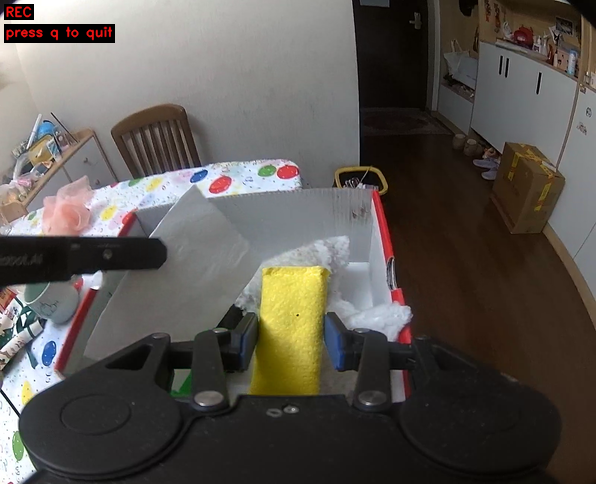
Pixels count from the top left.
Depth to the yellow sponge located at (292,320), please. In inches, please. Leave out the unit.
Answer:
5.5
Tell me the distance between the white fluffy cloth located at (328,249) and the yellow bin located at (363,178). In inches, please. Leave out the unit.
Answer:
43.9
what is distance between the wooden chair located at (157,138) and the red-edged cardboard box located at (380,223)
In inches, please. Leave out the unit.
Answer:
49.0
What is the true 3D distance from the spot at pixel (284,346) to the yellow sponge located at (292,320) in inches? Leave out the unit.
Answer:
0.6
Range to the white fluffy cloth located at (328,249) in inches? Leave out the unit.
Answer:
10.1
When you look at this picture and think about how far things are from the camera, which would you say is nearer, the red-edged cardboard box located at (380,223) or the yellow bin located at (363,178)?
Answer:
red-edged cardboard box
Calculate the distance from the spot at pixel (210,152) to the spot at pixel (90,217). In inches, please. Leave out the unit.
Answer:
32.1
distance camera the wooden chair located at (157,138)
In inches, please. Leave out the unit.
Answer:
43.7
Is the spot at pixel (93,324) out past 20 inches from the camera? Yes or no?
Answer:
no
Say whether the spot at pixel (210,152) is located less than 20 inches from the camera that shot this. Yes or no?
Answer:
no
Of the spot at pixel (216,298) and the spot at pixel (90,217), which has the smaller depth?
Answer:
spot at pixel (216,298)
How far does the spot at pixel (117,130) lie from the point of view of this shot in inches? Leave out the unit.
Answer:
40.0
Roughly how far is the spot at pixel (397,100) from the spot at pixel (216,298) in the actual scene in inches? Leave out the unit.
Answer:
115.0
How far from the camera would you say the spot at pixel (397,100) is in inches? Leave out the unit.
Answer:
93.3
